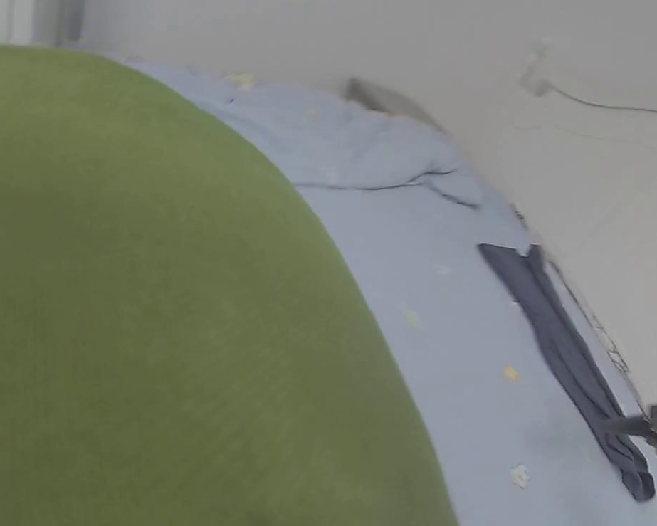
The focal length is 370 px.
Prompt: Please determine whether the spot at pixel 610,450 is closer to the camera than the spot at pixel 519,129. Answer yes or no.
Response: yes

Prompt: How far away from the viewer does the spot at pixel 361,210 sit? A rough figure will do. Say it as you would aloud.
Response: seventy-six centimetres

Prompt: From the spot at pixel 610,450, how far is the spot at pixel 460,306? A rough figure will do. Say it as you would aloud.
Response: forty-six centimetres

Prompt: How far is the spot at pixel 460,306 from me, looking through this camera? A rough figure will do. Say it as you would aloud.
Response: sixty-eight centimetres

